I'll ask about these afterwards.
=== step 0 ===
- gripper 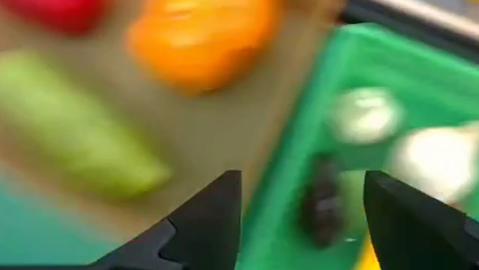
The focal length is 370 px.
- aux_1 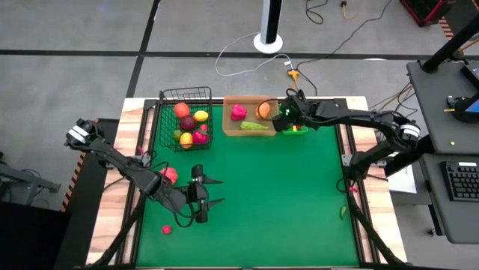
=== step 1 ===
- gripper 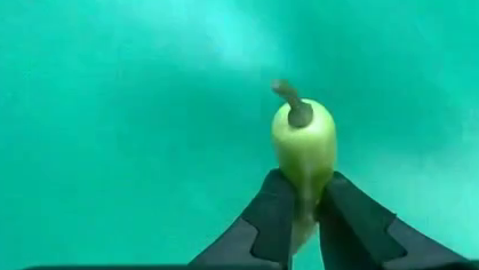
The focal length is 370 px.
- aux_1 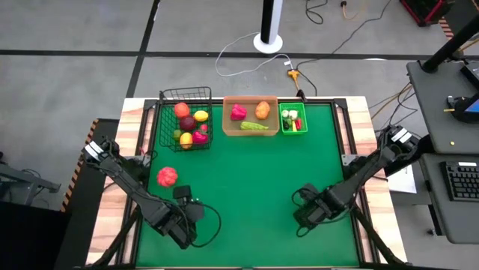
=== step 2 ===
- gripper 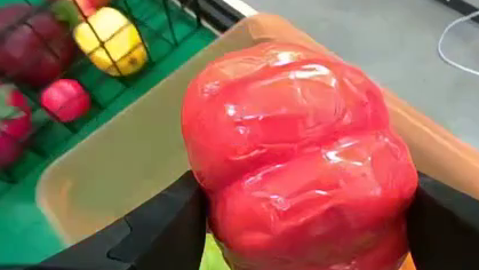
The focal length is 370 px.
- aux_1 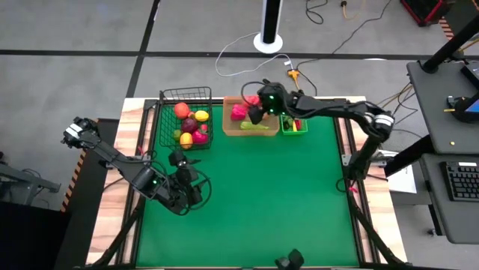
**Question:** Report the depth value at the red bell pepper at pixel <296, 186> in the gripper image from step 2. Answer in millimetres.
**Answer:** 81 mm.

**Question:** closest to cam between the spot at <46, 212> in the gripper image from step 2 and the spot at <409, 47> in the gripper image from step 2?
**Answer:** The spot at <46, 212> in the gripper image from step 2.

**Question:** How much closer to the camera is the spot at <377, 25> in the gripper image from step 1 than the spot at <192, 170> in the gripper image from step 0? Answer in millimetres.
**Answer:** 119 mm.

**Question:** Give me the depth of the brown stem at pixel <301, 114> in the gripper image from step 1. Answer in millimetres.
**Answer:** 98 mm.

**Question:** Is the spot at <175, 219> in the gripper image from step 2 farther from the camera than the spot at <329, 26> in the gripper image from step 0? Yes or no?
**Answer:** No.

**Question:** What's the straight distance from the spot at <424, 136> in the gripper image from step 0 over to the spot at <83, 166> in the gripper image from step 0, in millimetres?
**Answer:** 182 mm.

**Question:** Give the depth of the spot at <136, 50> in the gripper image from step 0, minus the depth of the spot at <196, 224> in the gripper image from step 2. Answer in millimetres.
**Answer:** 123 mm.

